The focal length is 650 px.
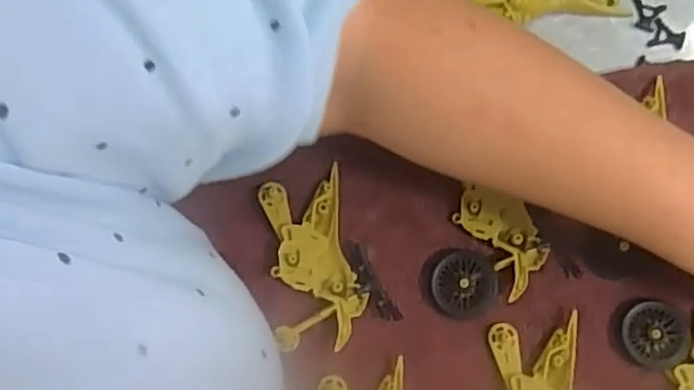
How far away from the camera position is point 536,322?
14.76 inches

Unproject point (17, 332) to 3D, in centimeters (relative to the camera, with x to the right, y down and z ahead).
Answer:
(-10.7, 4.5, 21.0)

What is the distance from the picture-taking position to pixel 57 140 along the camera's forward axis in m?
0.225

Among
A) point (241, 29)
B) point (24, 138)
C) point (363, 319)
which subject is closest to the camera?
point (24, 138)

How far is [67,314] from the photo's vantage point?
8.85 inches

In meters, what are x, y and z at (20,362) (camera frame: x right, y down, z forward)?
(-0.106, 0.054, 0.210)

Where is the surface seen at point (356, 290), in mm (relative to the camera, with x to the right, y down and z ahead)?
(5, 55, 375)

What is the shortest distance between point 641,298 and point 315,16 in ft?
0.816

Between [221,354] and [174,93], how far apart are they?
12.0 centimetres

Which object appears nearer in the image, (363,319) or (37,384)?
(37,384)

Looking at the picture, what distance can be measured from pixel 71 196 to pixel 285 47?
0.099 meters

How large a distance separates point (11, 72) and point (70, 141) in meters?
0.036

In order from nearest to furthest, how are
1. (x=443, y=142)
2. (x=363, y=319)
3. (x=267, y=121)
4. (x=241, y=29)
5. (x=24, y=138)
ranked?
(x=24, y=138) → (x=241, y=29) → (x=267, y=121) → (x=443, y=142) → (x=363, y=319)

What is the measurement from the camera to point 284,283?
1.228 feet

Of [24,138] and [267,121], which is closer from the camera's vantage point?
[24,138]

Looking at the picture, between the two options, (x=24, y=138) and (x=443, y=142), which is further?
(x=443, y=142)

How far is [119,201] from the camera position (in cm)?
27.1

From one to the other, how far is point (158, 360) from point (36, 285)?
2.48 inches

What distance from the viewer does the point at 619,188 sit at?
281 mm

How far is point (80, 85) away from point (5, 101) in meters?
0.026

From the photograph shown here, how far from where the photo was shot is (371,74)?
11.24 inches

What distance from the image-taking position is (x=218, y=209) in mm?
389

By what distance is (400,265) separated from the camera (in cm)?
38.3
